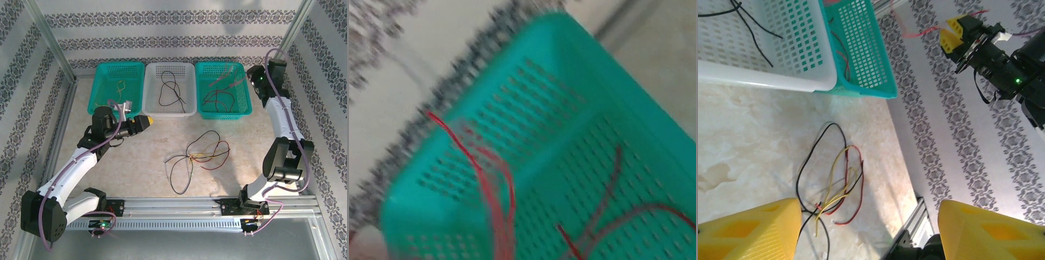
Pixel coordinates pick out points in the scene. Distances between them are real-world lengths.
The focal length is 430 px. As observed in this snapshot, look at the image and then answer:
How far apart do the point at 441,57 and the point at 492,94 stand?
67 millimetres

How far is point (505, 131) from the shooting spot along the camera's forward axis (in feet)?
1.33

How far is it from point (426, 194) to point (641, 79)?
229 millimetres

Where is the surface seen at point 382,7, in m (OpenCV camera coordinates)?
(-0.115, -0.100, 0.341)

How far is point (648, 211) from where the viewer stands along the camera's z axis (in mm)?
350

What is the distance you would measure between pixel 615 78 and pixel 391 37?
0.644ft

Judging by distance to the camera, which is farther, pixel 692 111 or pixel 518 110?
pixel 518 110

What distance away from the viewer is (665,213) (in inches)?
13.39

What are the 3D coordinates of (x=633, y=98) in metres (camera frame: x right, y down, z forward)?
(0.067, -0.019, 0.271)

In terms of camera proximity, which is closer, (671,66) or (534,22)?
(534,22)

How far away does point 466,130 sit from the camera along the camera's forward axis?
0.39m

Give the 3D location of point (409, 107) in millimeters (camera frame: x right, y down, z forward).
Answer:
(-113, -23, 421)

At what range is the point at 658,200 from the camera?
34.7 centimetres

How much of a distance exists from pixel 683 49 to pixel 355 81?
28.5 cm

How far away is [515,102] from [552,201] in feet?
0.33

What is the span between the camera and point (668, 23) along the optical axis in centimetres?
39.1

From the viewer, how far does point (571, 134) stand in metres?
0.42

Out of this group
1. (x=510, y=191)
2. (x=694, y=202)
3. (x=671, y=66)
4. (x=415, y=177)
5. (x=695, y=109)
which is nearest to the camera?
(x=694, y=202)

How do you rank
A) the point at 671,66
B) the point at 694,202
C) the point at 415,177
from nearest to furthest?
the point at 694,202
the point at 671,66
the point at 415,177

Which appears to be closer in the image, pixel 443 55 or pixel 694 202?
pixel 694 202

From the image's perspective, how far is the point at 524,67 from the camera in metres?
0.37

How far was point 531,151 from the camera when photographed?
42.5 cm

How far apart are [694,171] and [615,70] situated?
0.08m
